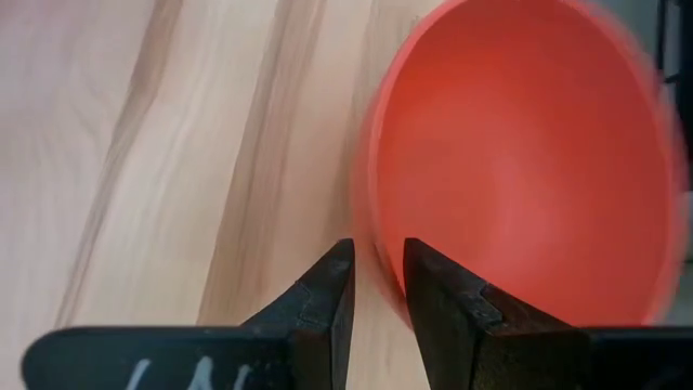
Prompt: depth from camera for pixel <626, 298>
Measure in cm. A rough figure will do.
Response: 14 cm

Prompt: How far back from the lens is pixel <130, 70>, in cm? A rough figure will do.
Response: 14 cm

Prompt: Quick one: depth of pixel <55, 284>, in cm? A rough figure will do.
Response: 12 cm

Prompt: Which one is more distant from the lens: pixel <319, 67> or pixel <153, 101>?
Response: pixel <319, 67>

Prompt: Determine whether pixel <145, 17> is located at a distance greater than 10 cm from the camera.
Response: yep

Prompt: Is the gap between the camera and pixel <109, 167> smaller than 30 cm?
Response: yep

